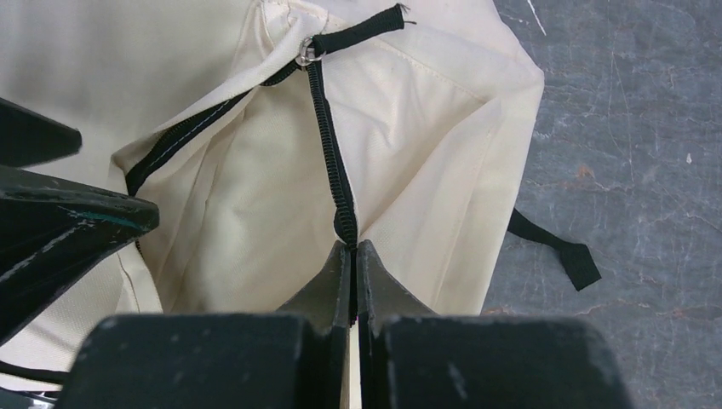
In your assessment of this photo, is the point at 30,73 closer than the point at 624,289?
Yes

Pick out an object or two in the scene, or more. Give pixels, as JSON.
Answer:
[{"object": "slider ring", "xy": [307, 53]}, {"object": "zipper", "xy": [328, 128]}]

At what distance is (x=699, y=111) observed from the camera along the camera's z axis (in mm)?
375

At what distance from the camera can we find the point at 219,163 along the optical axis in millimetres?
219

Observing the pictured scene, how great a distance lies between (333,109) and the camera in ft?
0.749

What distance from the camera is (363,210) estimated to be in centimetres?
23.5

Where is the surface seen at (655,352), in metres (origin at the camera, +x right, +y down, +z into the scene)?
(0.298, 0.147, 0.367)

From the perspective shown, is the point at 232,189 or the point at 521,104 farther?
the point at 521,104

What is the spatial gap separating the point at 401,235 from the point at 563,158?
0.211 metres

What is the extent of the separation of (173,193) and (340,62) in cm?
12.8

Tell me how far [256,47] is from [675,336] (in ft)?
1.540

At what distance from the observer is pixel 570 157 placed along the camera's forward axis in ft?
1.140

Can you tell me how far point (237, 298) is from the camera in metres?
0.223

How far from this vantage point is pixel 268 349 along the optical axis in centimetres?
3.3

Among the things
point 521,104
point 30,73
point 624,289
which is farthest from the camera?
point 624,289

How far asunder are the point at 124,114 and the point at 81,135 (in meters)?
0.028

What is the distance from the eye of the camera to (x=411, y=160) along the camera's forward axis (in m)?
0.244

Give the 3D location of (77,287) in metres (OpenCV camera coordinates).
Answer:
(-0.153, 0.044, 0.197)
